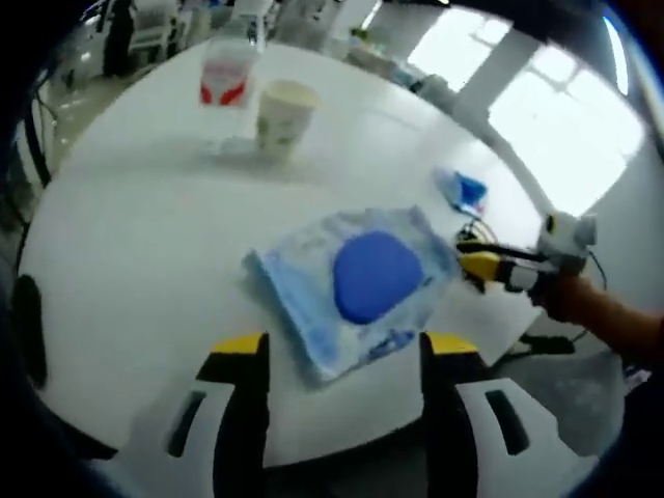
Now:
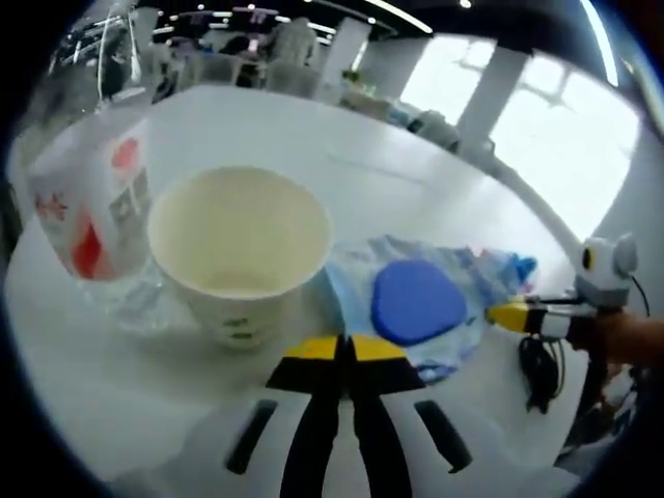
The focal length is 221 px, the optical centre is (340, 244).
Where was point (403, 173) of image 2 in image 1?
[385, 113]
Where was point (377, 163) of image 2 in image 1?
[365, 103]
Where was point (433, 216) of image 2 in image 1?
[401, 141]
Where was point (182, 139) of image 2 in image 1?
hidden
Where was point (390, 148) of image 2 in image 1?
[380, 97]
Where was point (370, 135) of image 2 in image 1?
[366, 85]
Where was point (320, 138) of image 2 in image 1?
[323, 82]
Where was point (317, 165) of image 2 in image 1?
[321, 98]
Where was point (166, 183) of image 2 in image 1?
hidden
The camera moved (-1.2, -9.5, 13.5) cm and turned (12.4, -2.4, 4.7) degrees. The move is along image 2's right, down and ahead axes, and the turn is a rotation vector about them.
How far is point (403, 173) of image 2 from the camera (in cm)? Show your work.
Match in image 1: (385, 113)
Lens distortion: too large to triangulate
Depth by eye ≈ 42.1 cm
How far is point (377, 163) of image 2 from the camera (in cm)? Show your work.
Match in image 1: (365, 103)
Lens distortion: too large to triangulate
Depth by eye ≈ 40.5 cm
